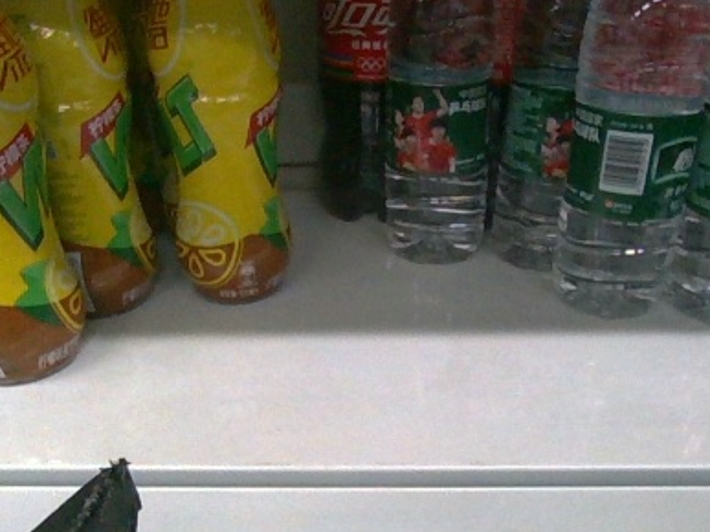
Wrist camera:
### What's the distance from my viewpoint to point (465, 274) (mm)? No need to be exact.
464mm

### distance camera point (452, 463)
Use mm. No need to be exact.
307mm

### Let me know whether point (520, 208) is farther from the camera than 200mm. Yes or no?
yes

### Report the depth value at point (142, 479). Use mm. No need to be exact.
308mm

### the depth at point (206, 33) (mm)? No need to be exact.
360mm

